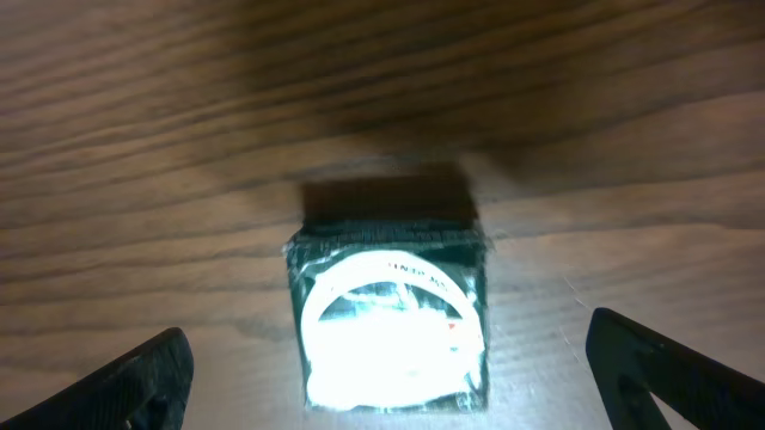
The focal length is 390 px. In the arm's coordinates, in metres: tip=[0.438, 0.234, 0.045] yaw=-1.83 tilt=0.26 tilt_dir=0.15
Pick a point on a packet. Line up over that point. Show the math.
Packet: pixel (389, 313)
Going straight down, the gripper lands at: (387, 310)
Offset right in the image ≈ 0.000 m
Offset up in the image ≈ -0.001 m
Image right, in the arm's axes = (cos(yaw), sin(yaw)) = (cos(-1.83), sin(-1.83)) = (-0.256, -0.967)
Image up, in the arm's axes = (-sin(yaw), cos(yaw)) = (0.967, -0.256)
Move = offset right × image right + offset up × image up = 0.000 × (-0.256, -0.967) + (-0.001) × (0.967, -0.256) = (-0.001, 0.000) m
Goal = tip + move = (0.438, 0.234) + (-0.001, 0.000) = (0.437, 0.234) m
Distance to move = √((-0.001)² + 0.000²) = 0.001 m
Lined up before the move (within 0.02 m)? 0.001 < 0.02, so yes
